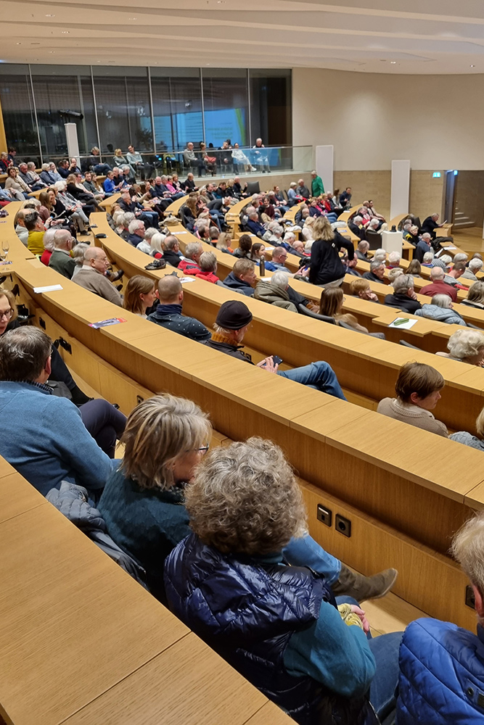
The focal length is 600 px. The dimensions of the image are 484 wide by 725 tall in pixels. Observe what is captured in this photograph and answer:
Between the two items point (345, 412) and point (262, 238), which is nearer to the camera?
point (345, 412)

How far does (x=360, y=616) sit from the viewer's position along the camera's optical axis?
5.89 ft

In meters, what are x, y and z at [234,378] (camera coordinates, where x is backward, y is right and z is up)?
(-3.06, -0.04, -0.08)

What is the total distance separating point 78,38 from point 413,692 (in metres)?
15.9

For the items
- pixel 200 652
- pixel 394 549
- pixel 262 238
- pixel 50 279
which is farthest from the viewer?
pixel 262 238

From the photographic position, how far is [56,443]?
219 centimetres

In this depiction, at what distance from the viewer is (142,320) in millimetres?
4152

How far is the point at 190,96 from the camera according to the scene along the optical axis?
2144 centimetres

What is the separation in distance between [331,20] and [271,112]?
10.7 m

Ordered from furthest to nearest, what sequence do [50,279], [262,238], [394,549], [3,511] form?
[262,238] → [50,279] → [394,549] → [3,511]

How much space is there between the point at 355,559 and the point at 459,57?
18132mm

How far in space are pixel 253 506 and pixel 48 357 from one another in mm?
1432

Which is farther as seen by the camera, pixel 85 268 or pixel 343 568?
pixel 85 268

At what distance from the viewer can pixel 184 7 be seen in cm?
1071

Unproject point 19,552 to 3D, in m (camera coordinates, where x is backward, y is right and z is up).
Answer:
(-1.72, -0.64, -0.55)

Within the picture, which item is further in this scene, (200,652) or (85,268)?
(85,268)

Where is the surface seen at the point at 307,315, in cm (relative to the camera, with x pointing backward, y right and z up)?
(-527, 57, 42)

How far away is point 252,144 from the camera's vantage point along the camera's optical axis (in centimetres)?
2302

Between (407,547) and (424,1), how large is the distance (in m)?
11.4

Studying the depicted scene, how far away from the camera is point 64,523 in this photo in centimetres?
185

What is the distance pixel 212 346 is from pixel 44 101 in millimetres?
18321

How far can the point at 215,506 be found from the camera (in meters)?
1.43

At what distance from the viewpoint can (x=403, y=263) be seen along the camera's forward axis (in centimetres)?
1223
